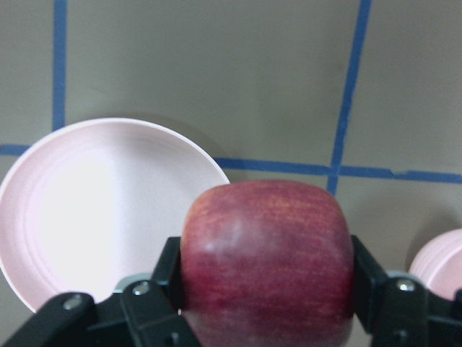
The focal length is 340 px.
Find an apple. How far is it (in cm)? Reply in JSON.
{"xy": [267, 247], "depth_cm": 12.7}
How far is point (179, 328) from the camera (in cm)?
8.2
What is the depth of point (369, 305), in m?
0.123
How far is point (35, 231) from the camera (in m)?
0.283
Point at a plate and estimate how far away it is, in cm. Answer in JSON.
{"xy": [95, 198], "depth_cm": 28.9}
